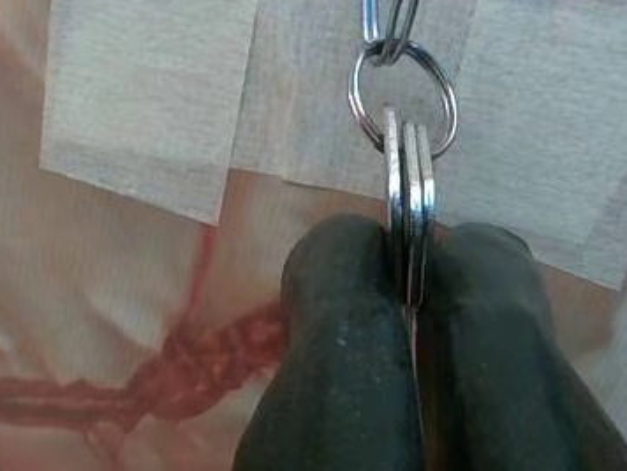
- Pixel (67, 318) to the keys near (407, 193), how far (metres)? A rough figure will do. Number only.
= 0.06
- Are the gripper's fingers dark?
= Yes, they are dark
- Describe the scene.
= Two dark gripper fingers pinch a few flat metal pieces hanging from a round metal ring, with more metal links above. Behind them is a tan surface with red markings, partly covered by pale grey rectangular patches.
- Work out how far pixel (208, 413) is from the camera's viewpoint. (in metres) A rough figure will do. Number only.
= 0.13
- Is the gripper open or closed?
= Closed, holding something
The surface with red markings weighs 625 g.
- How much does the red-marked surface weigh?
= 625 g
- please estimate depth for the keys near (407, 193)
(in metres) A rough figure will do. Number only.
= 0.10
- Pixel (224, 171) and pixel (18, 346): which is further from the camera?
= pixel (18, 346)
